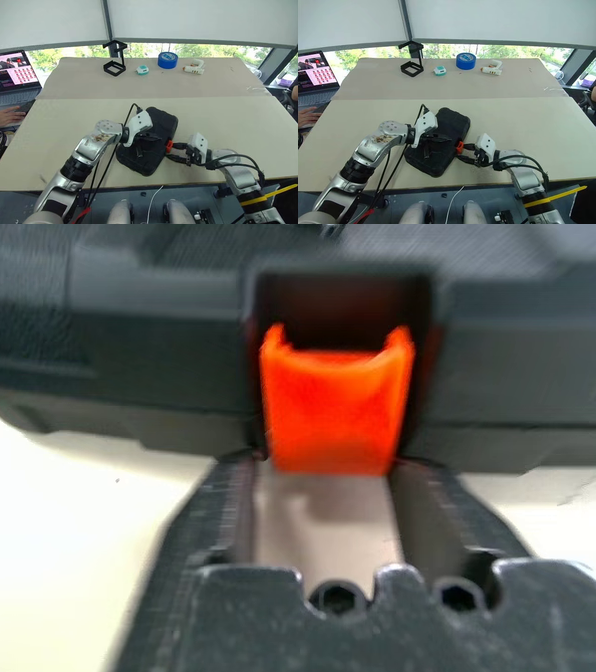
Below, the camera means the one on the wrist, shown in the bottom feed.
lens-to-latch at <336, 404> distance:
7.5 cm.
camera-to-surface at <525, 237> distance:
7.7 cm.
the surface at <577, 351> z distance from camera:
7.4 cm.
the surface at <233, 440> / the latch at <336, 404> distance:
3.6 cm.
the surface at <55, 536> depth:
11.4 cm.
